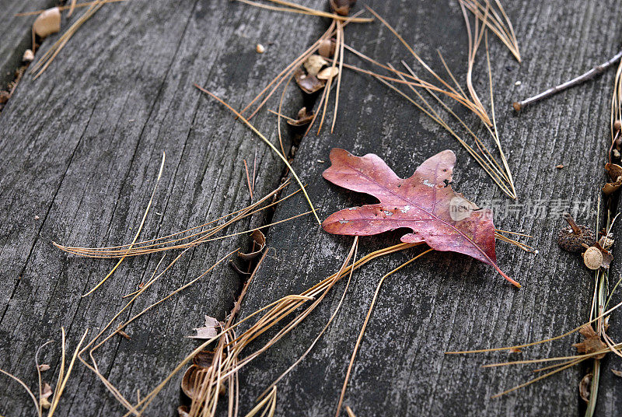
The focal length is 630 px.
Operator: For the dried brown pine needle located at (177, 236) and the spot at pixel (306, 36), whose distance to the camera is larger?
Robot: The spot at pixel (306, 36).
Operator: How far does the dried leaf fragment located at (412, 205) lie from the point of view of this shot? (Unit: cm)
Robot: 29.8 cm.
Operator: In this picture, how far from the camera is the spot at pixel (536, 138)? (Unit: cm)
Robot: 32.8 cm.
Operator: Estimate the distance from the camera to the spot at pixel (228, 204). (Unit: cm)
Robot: 31.8 cm.
